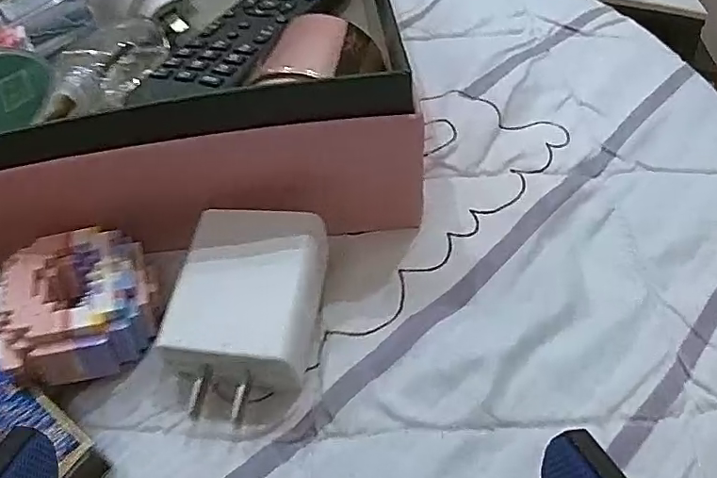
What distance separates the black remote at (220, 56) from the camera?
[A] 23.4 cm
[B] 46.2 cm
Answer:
A
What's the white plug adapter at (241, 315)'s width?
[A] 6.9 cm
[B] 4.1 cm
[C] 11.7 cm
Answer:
B
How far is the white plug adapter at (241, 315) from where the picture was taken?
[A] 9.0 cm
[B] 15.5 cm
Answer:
B
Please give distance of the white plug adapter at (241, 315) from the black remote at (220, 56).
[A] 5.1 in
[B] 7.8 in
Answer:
A
